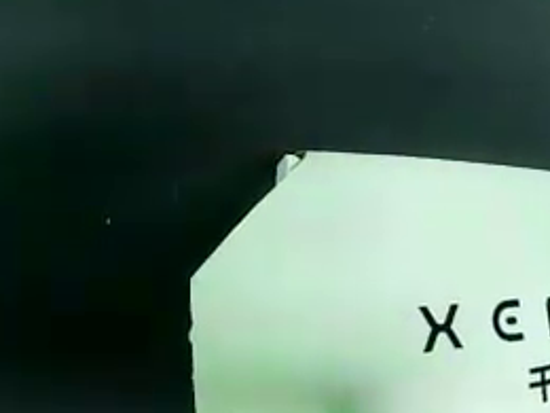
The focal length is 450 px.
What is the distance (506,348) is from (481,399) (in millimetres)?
23

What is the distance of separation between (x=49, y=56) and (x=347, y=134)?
0.14 meters

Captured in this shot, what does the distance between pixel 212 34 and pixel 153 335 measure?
13.0 centimetres

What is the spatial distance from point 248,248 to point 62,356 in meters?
0.10

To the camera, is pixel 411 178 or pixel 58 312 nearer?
pixel 411 178

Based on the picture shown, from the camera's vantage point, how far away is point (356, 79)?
191 millimetres

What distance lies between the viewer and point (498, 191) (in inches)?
6.26

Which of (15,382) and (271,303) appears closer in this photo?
(271,303)

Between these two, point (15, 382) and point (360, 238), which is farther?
point (15, 382)

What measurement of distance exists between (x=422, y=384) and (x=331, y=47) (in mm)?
145

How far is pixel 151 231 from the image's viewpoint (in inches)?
7.16

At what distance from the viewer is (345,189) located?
152 millimetres

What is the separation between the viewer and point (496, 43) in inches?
7.84

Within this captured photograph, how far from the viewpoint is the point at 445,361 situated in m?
0.14

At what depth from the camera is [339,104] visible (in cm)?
19.0

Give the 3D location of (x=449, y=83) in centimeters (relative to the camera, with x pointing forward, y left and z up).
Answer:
(19.6, -8.0, 6.1)

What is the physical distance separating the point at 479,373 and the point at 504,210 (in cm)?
6.5

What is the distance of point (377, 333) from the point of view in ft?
0.47

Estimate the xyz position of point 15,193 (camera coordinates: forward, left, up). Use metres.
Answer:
(0.175, 0.116, 0.009)

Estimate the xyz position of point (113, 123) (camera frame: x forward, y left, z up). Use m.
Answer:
(0.181, 0.070, 0.036)

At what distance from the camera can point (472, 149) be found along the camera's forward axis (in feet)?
0.65
